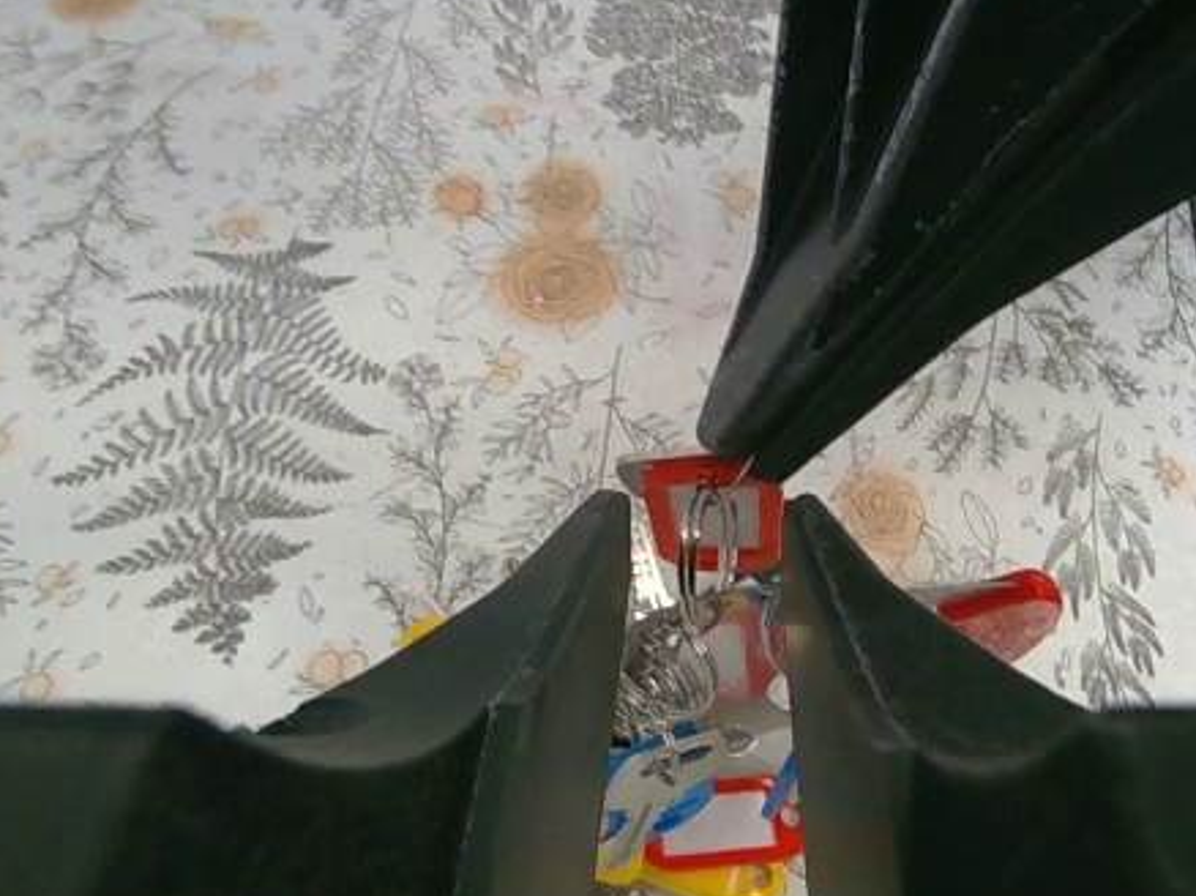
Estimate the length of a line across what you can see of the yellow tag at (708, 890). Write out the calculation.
Physical size ~ 3.3 cm
Edge pixels: (656, 890), (785, 890)
Size in the image = 785 - 656 = 129 px
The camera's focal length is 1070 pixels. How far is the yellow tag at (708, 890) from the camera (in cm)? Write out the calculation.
Distance from the camera = focal length * physical size / size in the image = 1070 * 3.3 / 129 = 27.4 cm
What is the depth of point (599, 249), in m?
0.39
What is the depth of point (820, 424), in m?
0.14
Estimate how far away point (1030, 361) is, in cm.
36.8
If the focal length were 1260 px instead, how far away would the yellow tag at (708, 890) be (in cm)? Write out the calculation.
Distance from the camera = focal length * physical size / size in the image = 1260 * 3.3 / 129 = 32.2 cm
